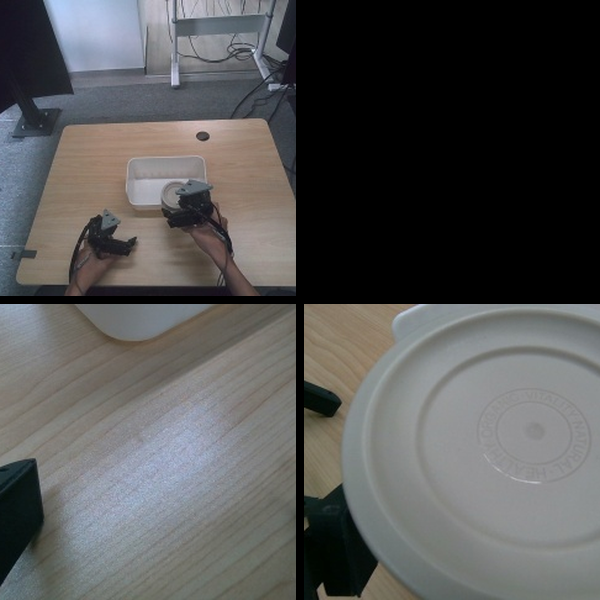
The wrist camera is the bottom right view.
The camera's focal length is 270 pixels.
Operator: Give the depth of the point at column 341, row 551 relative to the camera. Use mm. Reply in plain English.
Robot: I'd say 67 mm.
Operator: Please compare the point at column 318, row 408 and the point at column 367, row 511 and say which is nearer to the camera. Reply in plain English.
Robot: Closer: the point at column 367, row 511
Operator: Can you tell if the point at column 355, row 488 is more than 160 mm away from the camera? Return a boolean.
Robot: false
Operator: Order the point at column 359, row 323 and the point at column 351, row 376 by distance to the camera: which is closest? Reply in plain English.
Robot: The point at column 351, row 376 sits closer.
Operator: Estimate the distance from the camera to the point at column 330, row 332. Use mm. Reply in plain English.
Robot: Its depth is about 343 mm.
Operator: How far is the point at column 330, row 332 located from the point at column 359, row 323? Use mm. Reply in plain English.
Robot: Around 36 mm.
